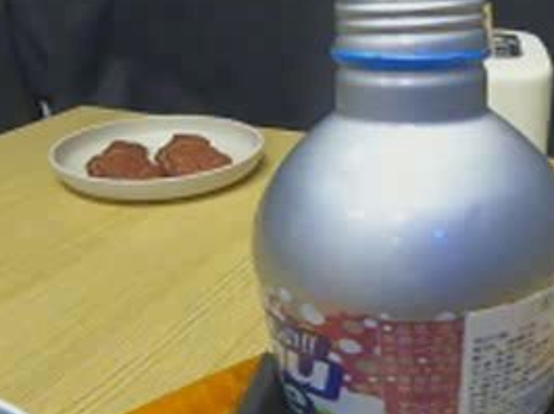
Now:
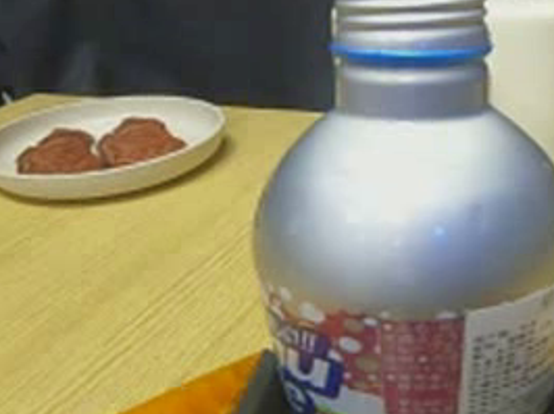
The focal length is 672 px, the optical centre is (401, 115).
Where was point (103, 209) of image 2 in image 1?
[161, 211]
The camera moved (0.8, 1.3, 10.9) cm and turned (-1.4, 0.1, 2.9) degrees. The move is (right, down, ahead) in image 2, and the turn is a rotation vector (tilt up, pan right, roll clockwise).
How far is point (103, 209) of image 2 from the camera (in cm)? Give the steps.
In image 1: (161, 211)
Lens distortion: too large to triangulate
Estimated depth ≈ 41.4 cm
